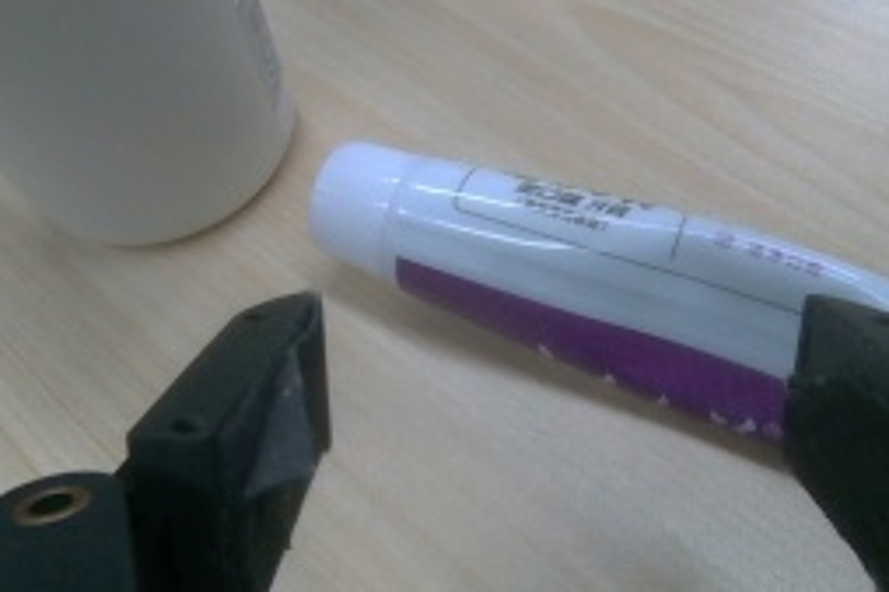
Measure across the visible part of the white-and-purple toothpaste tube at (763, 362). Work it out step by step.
Physical size ≈ 3.6 cm
Opposite edges: (740, 430), (802, 251)
Apparent size = sqrt((802 - 740)^2 + (430 - 251)^2) = 189 px
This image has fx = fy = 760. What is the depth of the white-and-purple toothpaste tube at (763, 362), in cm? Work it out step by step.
Depth = focal length * physical size / apparent size = 760 * 3.6 / 189 = 14.5 cm
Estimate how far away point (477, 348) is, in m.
0.17
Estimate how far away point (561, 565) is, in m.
0.14
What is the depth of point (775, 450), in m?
0.15
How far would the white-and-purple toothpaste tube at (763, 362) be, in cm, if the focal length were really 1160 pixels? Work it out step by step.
Depth = focal length * physical size / apparent size = 1160 * 3.6 / 189 = 22.1 cm
